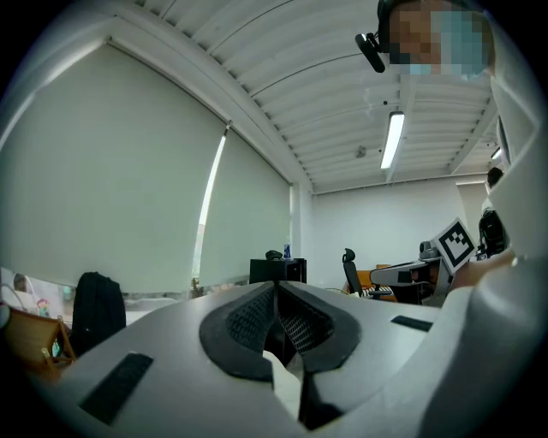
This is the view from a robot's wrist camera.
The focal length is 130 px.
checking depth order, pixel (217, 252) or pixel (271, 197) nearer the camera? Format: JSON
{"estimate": "pixel (217, 252)"}
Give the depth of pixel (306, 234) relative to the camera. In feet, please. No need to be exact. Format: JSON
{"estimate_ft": 9}
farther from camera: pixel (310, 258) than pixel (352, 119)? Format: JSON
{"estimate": true}
